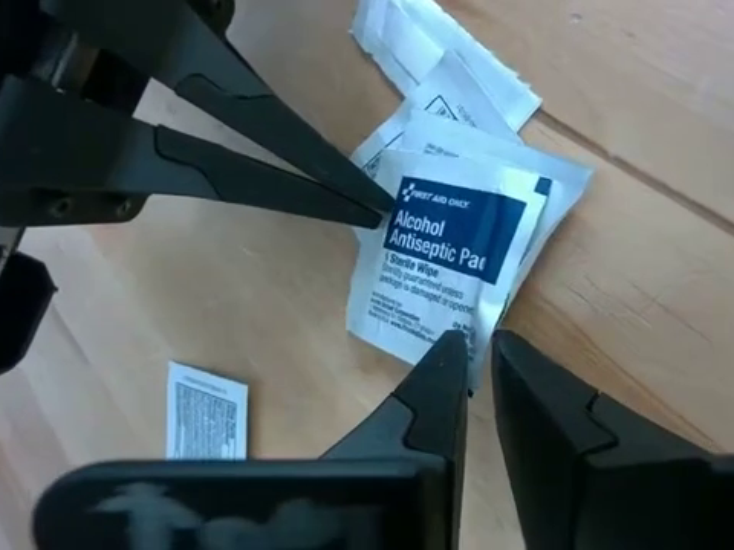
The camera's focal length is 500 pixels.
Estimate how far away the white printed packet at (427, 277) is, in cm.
12.7
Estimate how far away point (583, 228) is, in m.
0.108
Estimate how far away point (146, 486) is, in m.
0.035
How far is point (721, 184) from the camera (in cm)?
9.5
